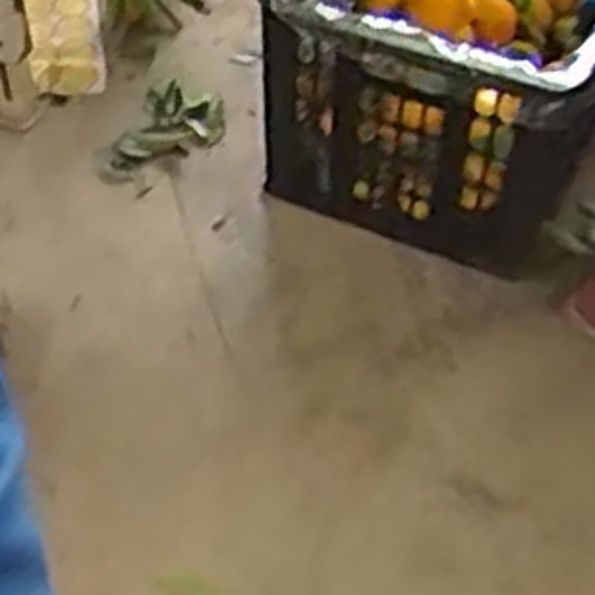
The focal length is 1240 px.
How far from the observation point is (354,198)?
1.531m

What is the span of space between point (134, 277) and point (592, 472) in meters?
0.587

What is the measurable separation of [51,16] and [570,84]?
2.994ft

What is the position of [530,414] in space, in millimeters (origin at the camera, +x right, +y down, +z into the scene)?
(247, 125, 1363)

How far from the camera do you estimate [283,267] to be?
57.92 inches

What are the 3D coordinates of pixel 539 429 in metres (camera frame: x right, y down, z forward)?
(0.257, 0.141, 1.361)

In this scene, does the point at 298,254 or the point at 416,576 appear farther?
the point at 298,254

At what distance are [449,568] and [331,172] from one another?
511 mm

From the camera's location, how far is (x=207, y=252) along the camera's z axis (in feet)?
5.015

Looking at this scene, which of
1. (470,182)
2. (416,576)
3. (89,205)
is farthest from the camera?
(89,205)

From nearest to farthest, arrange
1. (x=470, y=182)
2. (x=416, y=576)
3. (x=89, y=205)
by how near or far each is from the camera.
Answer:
(x=416, y=576)
(x=470, y=182)
(x=89, y=205)

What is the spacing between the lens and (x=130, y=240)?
61.73 inches

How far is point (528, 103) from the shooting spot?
1.278 metres

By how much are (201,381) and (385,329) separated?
0.217 m

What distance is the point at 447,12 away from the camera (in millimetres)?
1467

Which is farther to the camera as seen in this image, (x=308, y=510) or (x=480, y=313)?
(x=480, y=313)

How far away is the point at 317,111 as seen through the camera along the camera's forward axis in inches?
57.52

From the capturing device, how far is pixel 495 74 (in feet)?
4.189

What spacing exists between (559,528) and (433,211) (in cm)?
40.1

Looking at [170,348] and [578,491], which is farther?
[170,348]

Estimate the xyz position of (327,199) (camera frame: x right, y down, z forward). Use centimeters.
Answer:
(3.6, -12.3, 156.9)

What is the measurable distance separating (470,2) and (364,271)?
33.3 centimetres

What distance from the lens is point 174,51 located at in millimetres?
1801
